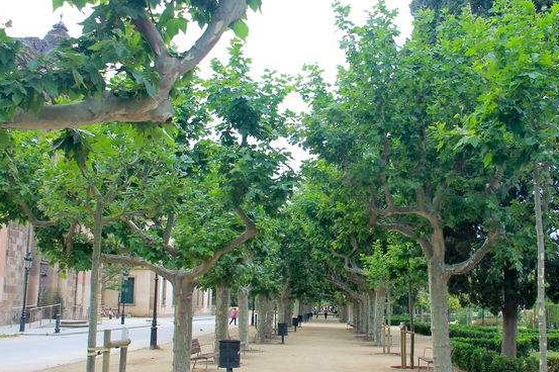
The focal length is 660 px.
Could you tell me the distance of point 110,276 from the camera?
64.6 meters

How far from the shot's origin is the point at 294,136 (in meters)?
15.4

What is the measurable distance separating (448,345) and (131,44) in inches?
446

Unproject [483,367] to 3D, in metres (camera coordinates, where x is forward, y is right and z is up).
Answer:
(17.28, 5.47, -4.86)

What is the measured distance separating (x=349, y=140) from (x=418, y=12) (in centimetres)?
327

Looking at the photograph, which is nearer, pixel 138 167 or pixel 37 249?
pixel 138 167

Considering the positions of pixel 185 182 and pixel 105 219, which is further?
pixel 185 182

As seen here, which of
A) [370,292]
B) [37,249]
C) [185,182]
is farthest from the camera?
[370,292]

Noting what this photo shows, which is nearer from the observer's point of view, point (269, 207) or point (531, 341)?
point (269, 207)

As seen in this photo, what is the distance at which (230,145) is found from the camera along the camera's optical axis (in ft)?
46.4

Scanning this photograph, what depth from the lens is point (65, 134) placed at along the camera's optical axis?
6155 mm

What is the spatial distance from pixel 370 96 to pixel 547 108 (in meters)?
5.48

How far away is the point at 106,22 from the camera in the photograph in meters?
6.39

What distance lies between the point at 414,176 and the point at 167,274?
5.90m

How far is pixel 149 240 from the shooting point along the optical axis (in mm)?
13429

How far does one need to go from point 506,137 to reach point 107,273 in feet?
199

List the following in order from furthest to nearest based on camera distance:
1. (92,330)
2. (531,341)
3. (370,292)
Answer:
(370,292) → (531,341) → (92,330)

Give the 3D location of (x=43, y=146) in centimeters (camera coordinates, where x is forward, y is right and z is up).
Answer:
(1223, -433, 73)

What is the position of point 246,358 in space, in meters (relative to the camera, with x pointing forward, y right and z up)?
(23.48, -1.20, -6.21)

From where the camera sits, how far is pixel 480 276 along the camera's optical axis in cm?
1975

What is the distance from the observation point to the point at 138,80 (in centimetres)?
505

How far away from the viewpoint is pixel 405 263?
2153 cm

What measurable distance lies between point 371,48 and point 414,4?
11114 mm
